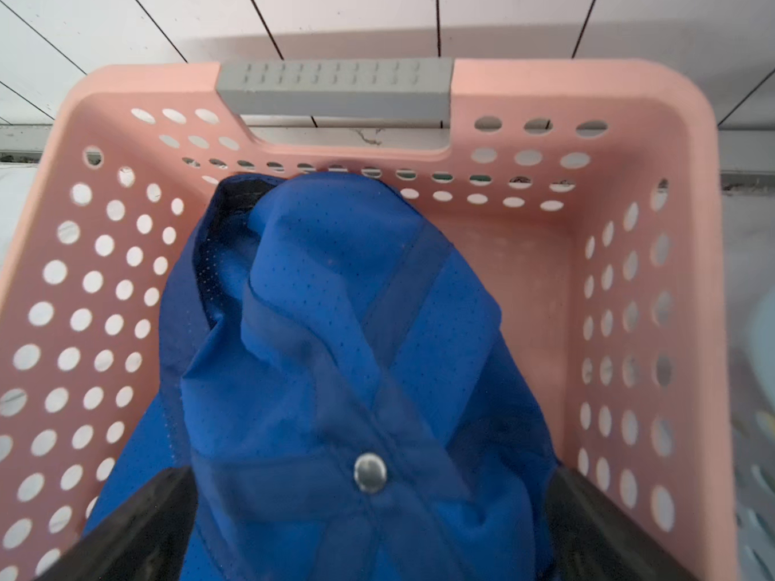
[request] In the camera frame, which vertical direction should the end effector take to reach the pink basket seen at 580,216: down or up?
A) up
B) down
[reply] A)
[request] To get the cloth seen at 305,251 over to the pink basket seen at 580,216, would it have to go right or left in the image?
A) right
B) left
[reply] A)
[request] If the gripper has to get closer to the cloth seen at 305,251, which way should it move vertically in the image, down or up?
A) down
B) up
[reply] B)
